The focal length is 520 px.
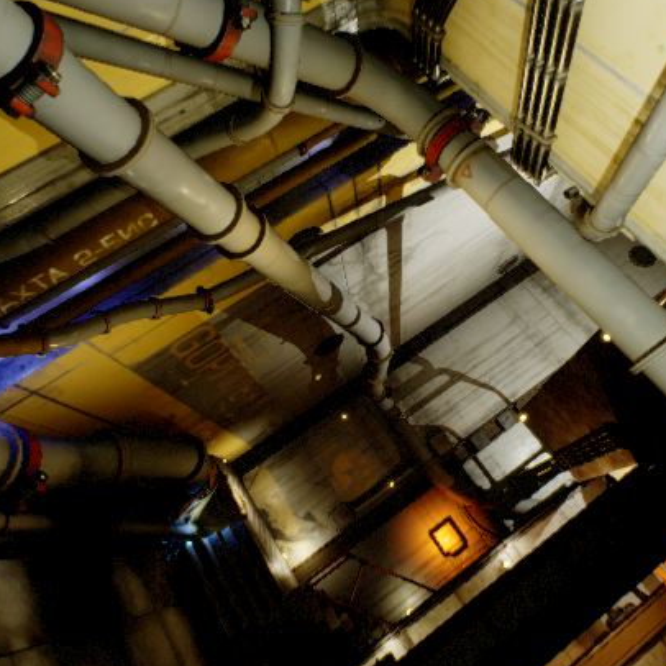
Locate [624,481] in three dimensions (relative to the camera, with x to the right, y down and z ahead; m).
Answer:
(4.81, 2.41, 8.74)

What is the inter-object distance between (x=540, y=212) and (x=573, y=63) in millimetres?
1356

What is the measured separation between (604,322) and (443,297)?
10.8 meters

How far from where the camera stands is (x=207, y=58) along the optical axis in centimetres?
411

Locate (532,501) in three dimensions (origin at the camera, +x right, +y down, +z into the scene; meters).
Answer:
(5.42, 4.48, 14.47)

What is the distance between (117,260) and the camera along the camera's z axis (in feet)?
21.3

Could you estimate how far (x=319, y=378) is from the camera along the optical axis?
14.6 metres

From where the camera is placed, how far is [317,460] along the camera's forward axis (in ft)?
52.4

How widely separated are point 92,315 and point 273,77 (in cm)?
377

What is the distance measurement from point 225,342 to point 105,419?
2.44m

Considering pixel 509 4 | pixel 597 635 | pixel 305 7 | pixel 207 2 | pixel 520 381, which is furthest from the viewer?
pixel 520 381

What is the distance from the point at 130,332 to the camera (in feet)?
25.7

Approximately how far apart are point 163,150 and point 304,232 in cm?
427

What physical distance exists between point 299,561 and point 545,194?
11965 millimetres

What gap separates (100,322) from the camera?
6517mm

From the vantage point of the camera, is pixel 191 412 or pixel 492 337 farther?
pixel 492 337

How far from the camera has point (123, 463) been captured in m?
8.36

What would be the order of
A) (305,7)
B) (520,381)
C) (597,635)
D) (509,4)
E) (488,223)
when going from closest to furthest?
1. (509,4)
2. (305,7)
3. (488,223)
4. (597,635)
5. (520,381)

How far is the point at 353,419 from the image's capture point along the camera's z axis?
53.4ft

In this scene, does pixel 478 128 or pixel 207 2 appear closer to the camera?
pixel 207 2

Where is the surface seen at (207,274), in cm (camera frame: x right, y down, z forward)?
(-184, -89, 775)

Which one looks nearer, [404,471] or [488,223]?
[488,223]

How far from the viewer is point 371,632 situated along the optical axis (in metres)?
12.6
